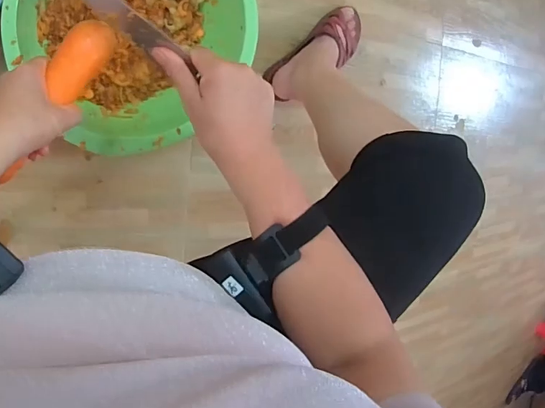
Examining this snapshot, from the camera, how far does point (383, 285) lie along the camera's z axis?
0.453m

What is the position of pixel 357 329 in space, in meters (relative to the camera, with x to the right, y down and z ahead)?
(0.071, 0.101, 0.343)

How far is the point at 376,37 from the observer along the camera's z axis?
2.795ft

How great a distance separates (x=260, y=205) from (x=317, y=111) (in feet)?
0.988

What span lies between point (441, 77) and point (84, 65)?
0.876 metres

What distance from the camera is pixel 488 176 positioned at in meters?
1.185

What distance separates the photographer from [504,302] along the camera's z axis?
1.513m

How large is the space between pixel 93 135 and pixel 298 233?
306 mm

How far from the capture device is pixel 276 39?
0.751 meters

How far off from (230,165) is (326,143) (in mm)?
250

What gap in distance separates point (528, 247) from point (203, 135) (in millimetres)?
1551

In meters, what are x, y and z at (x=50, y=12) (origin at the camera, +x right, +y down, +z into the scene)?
(-0.313, -0.274, 0.532)

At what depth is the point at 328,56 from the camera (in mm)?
700

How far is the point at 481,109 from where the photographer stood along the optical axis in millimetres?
1097

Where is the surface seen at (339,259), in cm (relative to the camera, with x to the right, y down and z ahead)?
(5.6, 4.6, 36.2)

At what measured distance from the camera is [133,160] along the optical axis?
68.7 cm

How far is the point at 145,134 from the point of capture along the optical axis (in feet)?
1.829
